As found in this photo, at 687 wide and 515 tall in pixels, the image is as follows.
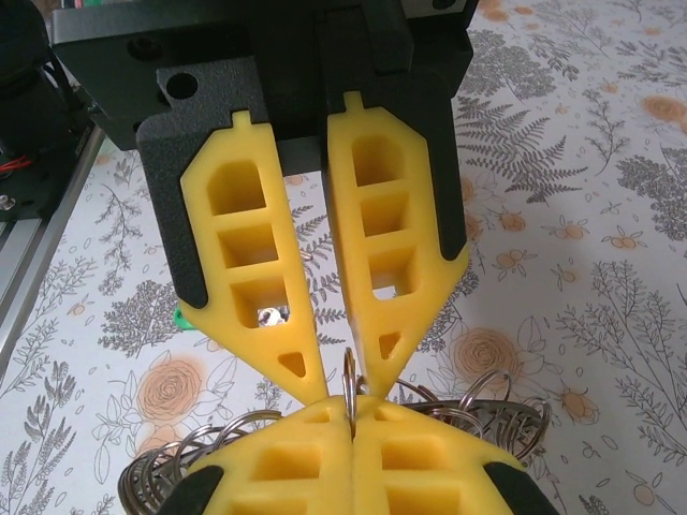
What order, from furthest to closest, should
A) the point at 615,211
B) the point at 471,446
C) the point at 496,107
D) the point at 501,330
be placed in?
the point at 496,107, the point at 615,211, the point at 501,330, the point at 471,446

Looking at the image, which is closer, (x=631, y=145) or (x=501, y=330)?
(x=501, y=330)

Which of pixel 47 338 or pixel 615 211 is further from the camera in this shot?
pixel 615 211

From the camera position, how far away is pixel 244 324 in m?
0.087

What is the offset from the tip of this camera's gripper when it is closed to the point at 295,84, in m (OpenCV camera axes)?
(-0.013, -0.076, 0.005)

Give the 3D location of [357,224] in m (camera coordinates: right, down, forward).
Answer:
(0.002, -0.007, 0.085)

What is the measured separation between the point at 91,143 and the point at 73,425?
289mm

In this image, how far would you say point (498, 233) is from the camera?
315 mm

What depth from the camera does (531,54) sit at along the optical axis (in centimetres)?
46.8

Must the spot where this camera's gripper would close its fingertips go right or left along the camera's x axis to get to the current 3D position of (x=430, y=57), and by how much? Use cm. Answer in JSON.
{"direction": "right", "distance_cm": 2.2}

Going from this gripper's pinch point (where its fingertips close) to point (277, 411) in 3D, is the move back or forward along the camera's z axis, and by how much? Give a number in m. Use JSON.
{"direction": "forward", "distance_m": 0.133}

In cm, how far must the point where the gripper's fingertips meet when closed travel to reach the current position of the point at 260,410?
16.8

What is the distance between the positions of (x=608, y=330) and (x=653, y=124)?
23.7 cm

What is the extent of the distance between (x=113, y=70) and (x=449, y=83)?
0.086m

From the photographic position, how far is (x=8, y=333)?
0.287m

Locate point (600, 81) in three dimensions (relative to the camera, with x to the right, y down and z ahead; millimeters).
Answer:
(263, -182, 429)

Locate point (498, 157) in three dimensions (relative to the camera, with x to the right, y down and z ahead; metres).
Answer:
(0.133, -0.088, 0.367)

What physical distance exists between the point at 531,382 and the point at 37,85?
0.456 m

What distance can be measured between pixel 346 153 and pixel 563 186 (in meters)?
0.314

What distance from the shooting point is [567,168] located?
0.353 meters

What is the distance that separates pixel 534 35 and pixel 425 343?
1.407ft

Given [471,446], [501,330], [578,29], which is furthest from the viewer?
[578,29]

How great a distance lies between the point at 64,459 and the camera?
234 millimetres

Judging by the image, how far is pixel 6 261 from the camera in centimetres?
32.8

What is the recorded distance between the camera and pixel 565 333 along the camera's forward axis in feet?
0.861

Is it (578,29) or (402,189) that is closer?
(402,189)

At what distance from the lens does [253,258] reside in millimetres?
96
